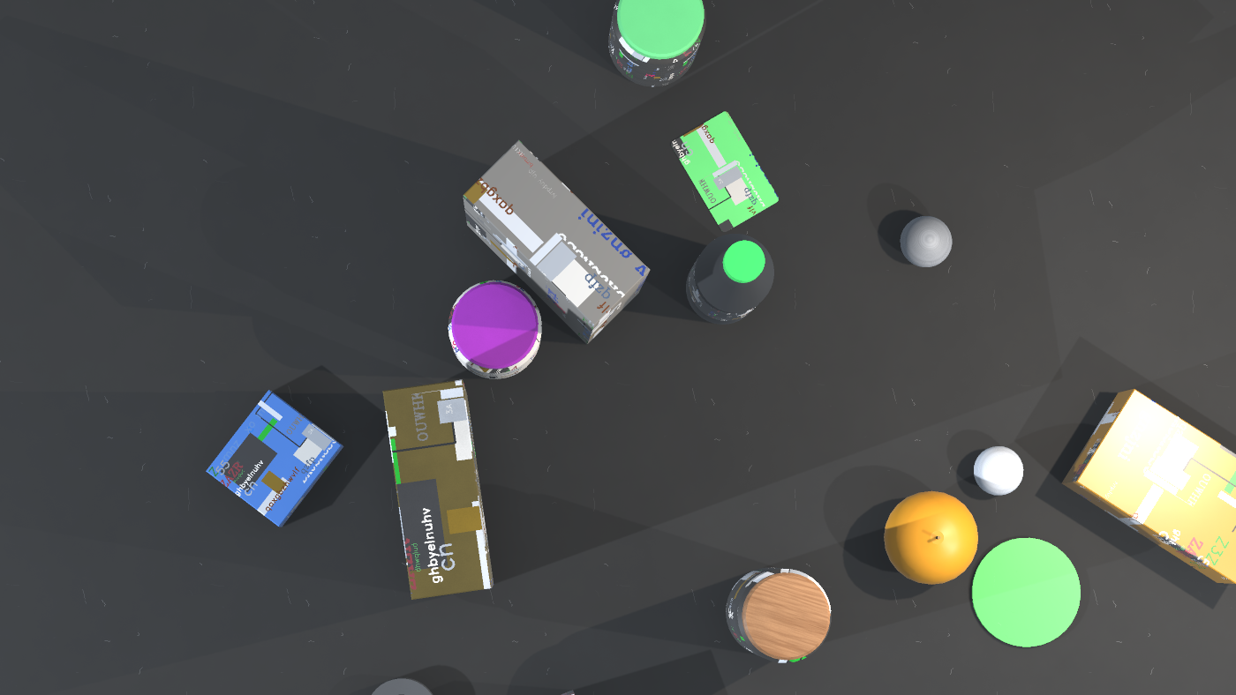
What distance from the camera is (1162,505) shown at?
2.341m

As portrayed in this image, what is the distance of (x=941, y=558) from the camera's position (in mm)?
2331

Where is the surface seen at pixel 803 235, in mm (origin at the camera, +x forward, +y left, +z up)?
(2411, -152, 91)

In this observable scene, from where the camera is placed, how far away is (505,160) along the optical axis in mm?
2197

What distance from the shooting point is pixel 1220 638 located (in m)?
2.401

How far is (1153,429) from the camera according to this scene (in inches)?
92.32

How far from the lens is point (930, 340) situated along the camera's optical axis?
2.409 m

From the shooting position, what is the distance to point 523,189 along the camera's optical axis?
7.204 ft

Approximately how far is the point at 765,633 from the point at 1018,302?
14.83 inches

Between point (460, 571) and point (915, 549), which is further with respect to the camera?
point (915, 549)

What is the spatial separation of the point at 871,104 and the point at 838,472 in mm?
303

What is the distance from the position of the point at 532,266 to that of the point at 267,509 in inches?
12.70

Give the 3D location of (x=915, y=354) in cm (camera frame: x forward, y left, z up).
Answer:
(240.7, -24.2, -0.5)

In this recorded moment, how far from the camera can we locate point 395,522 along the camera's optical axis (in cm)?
238.4

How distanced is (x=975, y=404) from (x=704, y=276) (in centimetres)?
29.0

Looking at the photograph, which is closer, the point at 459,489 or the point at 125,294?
the point at 459,489

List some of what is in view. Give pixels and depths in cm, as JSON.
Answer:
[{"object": "jar", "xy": [495, 329], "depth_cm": 229.3}, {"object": "box", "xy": [275, 459], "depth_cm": 235.6}]
